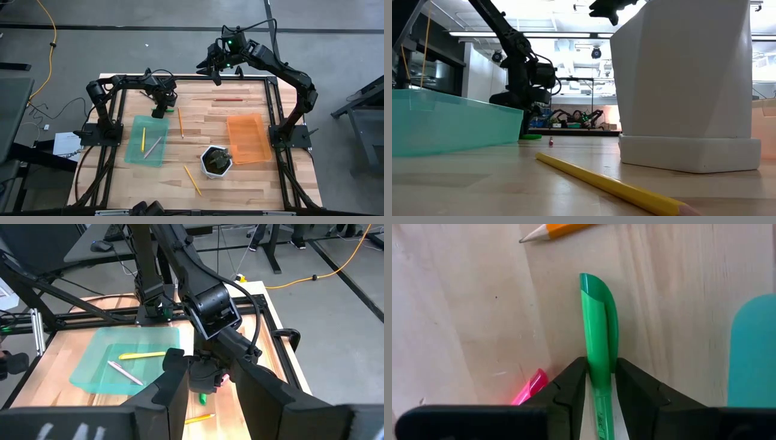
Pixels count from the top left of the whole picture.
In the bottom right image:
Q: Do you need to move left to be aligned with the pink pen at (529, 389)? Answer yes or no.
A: Yes.
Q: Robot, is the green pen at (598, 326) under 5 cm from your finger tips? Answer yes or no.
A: Yes.
